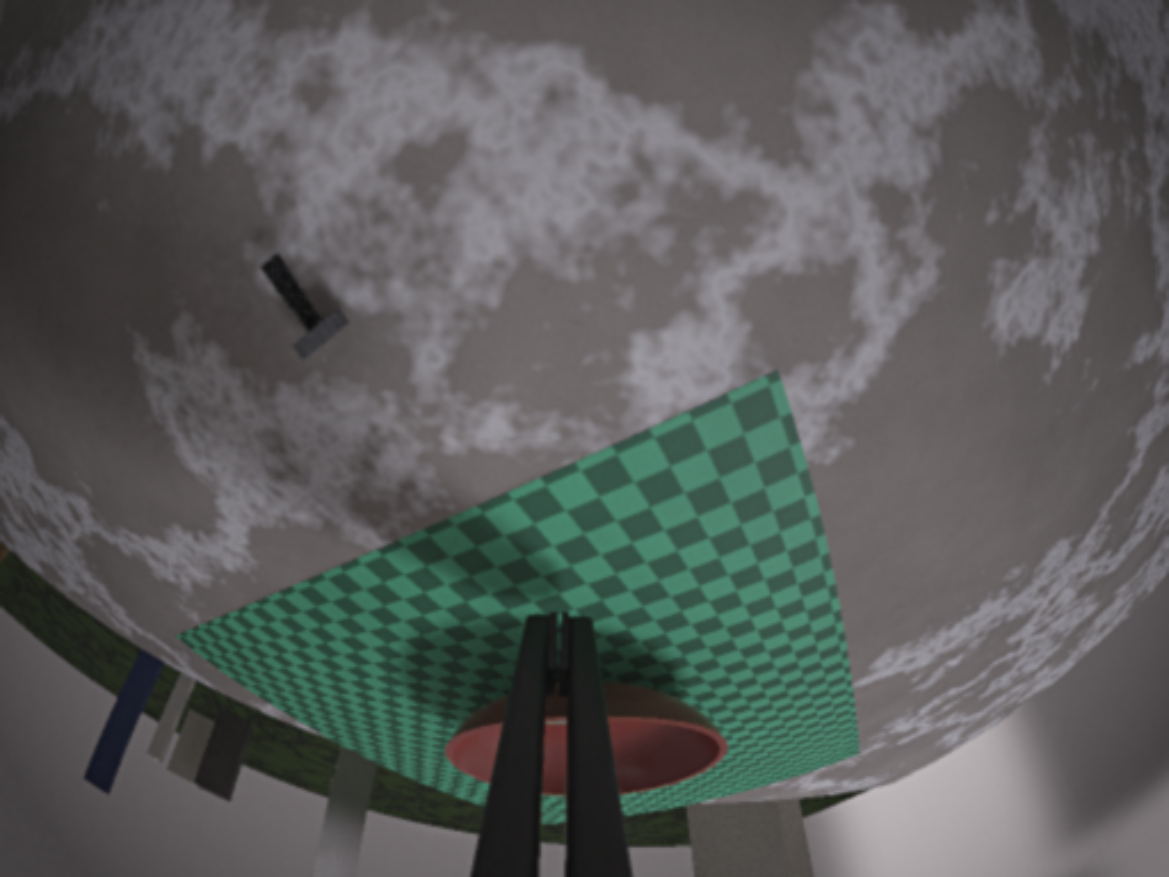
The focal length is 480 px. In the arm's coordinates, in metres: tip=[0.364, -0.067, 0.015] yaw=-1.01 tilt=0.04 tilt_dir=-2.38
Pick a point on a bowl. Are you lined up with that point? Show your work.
Bowl: at (633, 743)
Going straight down, the gripper lands at: (560, 596)
Error right in the image ≈ 0.036 m
Error up in the image ≈ -0.109 m
Image right, in the arm's axes = (cos(yaw), sin(yaw)) = (cos(-1.01), sin(-1.01)) = (0.532, -0.847)
Image up, in the arm's axes = (-sin(yaw), cos(yaw)) = (0.847, 0.532)
Move = error right × image right + error up × image up = 0.036 × (0.532, -0.847) + (-0.109) × (0.847, 0.532) = (-0.073, -0.088) m
Goal = tip + move = (0.364, -0.067) + (-0.073, -0.088) = (0.291, -0.155) m
Length of the move = √((-0.073)² + (-0.088)²) = 0.114 m
Lined up (within 0.02 m)? 0.114 ≥ 0.02, so no
